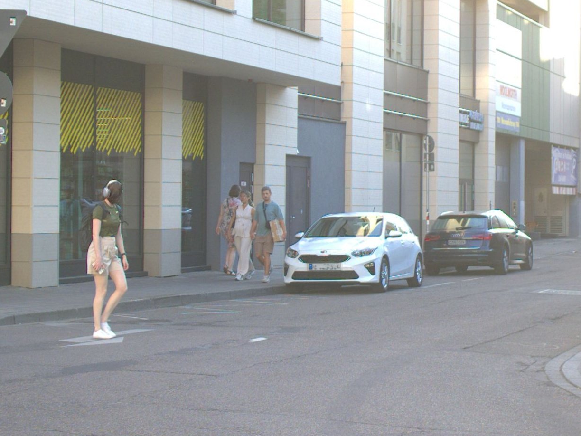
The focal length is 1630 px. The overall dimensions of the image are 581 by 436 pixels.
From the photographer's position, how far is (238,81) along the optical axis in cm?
3236

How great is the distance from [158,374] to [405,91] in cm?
2979

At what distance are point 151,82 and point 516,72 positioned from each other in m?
29.4

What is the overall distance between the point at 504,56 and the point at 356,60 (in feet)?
49.7

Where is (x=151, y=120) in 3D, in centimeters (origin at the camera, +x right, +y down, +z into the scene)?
(-252, -175, 2952)

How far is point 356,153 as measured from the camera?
39512 millimetres

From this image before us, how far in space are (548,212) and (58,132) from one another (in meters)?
49.8

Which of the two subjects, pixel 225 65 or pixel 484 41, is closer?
pixel 225 65

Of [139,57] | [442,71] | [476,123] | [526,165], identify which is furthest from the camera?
[526,165]

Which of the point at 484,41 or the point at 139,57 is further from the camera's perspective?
the point at 484,41

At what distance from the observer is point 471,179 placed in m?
49.7

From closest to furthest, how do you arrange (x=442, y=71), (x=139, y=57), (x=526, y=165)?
(x=139, y=57), (x=442, y=71), (x=526, y=165)

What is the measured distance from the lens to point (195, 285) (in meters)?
27.5

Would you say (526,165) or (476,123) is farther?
(526,165)

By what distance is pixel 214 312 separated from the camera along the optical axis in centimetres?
2291

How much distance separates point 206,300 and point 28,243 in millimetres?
2888

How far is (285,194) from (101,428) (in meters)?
19.2

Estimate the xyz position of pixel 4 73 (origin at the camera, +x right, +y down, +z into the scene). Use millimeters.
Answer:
(-4295, -2153, 24402)

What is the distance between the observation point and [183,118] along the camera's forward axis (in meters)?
29.7

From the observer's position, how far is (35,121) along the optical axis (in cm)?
2504

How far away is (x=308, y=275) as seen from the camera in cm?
2852

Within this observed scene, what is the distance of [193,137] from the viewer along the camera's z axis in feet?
99.0

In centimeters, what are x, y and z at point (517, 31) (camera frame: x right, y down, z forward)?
(795, -649, 5678)
